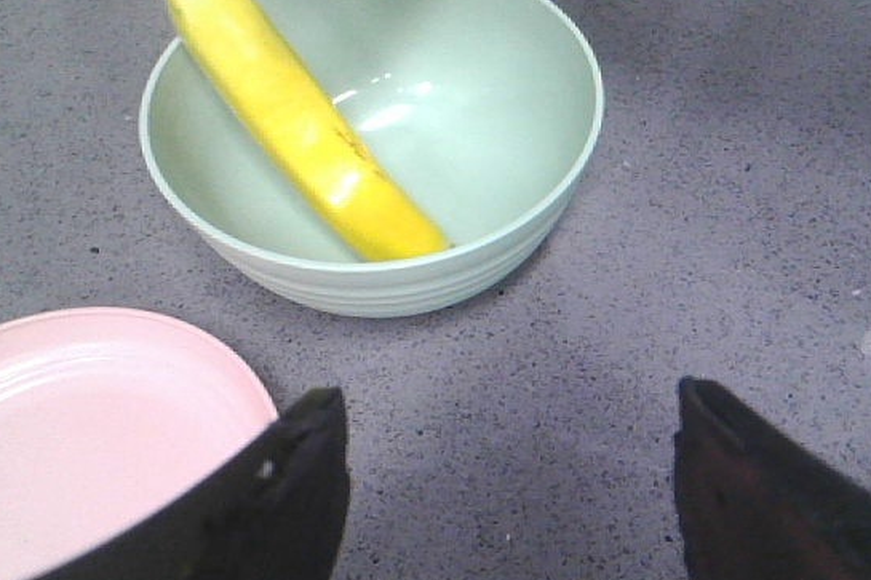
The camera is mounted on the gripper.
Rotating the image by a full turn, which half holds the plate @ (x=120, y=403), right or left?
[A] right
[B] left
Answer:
B
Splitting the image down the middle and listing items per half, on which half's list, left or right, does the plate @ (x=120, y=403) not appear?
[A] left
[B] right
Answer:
B
